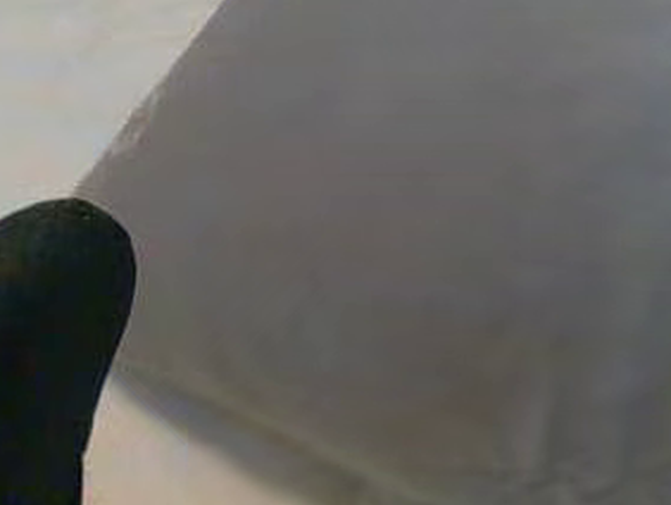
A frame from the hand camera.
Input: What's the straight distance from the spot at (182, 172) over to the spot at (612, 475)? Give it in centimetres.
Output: 10.8 centimetres or so.
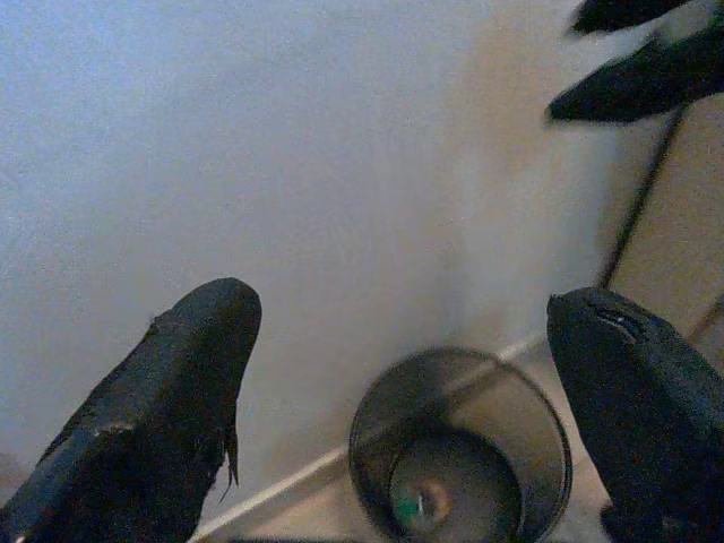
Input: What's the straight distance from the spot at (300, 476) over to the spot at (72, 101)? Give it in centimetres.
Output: 63.3 centimetres or so.
